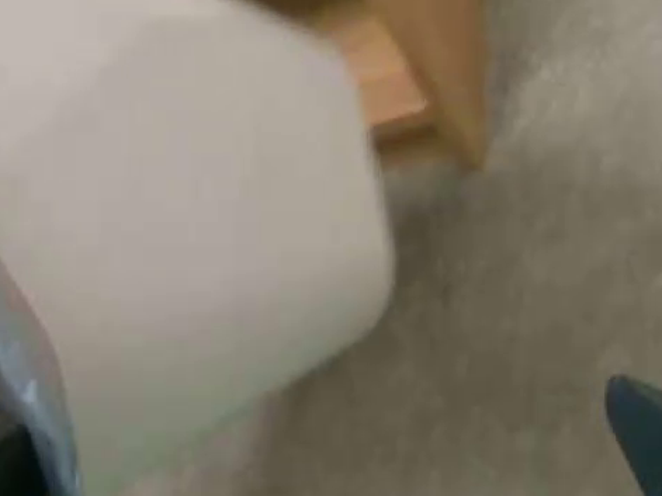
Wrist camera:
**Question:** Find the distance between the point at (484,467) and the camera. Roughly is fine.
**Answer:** 17 in

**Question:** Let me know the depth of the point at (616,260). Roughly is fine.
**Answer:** 17 in

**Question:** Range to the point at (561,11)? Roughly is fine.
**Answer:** 20 in

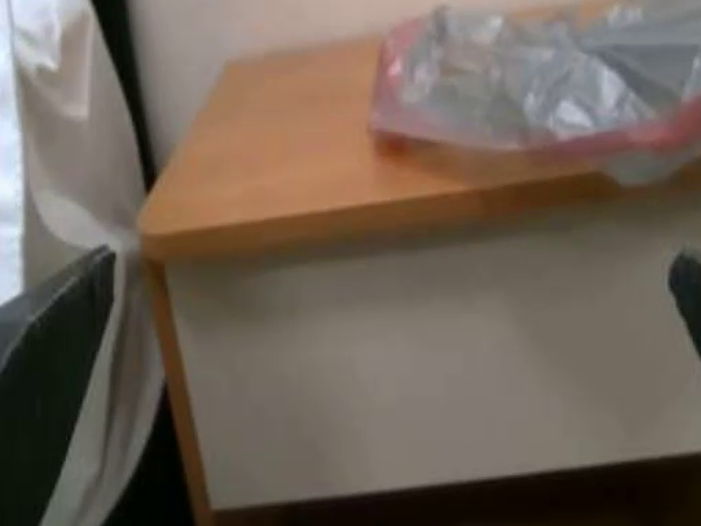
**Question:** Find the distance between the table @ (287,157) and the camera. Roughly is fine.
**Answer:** 17 in

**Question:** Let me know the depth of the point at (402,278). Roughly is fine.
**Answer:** 15 in

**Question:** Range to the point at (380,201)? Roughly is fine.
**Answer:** 14 in

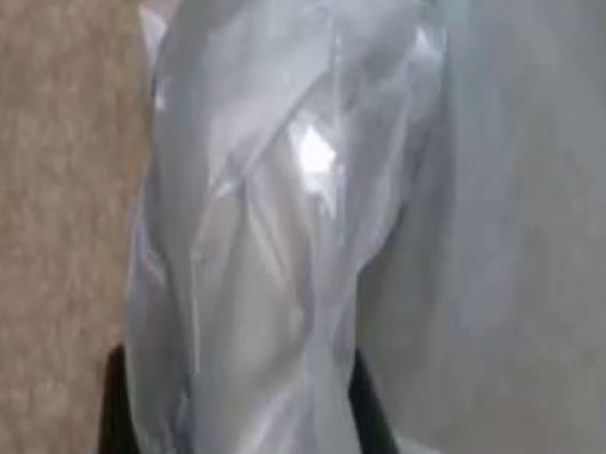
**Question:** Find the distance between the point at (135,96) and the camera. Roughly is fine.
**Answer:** 17 in

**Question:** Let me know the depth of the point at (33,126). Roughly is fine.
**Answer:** 15 in

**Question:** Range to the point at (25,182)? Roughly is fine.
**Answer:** 15 in

